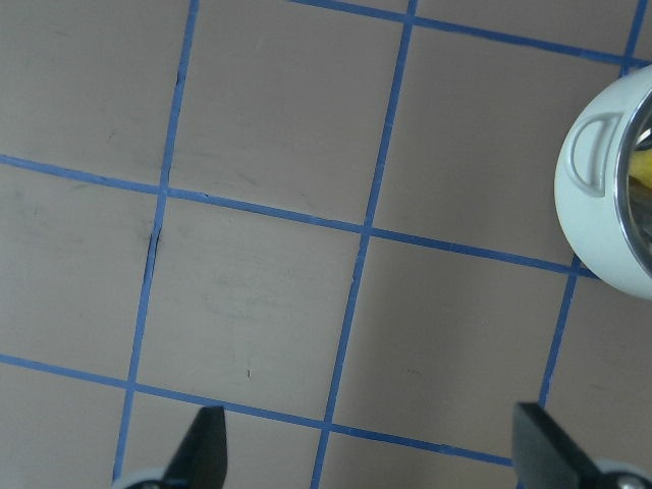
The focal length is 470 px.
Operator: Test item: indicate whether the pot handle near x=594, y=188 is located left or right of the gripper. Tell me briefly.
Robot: My answer: right.
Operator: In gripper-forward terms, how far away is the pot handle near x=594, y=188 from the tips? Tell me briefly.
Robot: Roughly 26.2 centimetres.
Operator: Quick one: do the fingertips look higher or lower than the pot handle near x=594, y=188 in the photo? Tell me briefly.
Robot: In the photo, the fingertips appear lower than the pot handle near x=594, y=188.
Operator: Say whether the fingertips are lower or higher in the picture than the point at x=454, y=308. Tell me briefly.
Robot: In the picture, the fingertips appear lower than the point at x=454, y=308.
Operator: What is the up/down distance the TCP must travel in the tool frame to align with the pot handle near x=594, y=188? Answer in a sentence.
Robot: Shift 8.1 centimetres up to line up.
